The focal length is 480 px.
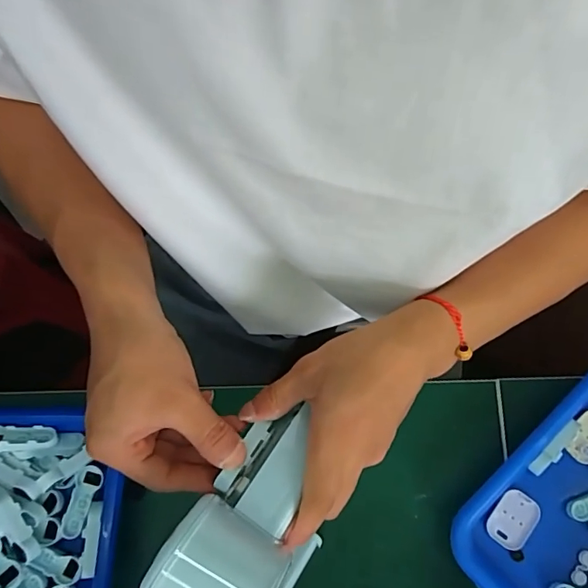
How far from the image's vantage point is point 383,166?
22.7 cm

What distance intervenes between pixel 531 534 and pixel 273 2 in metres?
0.358

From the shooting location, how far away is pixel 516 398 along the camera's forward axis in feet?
1.169

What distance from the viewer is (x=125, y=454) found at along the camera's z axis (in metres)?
0.247

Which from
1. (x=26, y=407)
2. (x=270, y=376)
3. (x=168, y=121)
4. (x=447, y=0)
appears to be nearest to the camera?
(x=447, y=0)

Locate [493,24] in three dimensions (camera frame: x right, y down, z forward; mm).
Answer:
(67, -88, 169)

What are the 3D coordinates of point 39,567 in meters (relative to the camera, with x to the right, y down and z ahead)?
(-0.174, 0.189, 0.317)

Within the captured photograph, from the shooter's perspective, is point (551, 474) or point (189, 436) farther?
point (551, 474)

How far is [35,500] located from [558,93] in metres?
0.380

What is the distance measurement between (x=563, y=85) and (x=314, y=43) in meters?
0.093

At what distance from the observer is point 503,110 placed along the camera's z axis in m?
0.192

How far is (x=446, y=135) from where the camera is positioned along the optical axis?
0.207 meters

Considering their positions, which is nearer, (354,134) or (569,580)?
(354,134)

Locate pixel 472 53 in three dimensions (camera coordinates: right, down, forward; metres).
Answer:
(0.064, -0.083, 0.178)

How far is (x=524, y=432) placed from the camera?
1.128ft

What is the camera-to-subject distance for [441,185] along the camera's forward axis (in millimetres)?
228

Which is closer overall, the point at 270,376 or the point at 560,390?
the point at 560,390

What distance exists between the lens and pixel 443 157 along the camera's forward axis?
21.6 centimetres

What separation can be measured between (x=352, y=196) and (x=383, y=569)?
25.6cm

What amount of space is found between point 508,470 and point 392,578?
113 mm

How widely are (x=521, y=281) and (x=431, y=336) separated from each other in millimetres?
75

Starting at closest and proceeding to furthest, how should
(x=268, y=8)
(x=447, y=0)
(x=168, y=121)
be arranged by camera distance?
(x=447, y=0)
(x=268, y=8)
(x=168, y=121)

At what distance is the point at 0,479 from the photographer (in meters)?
0.329
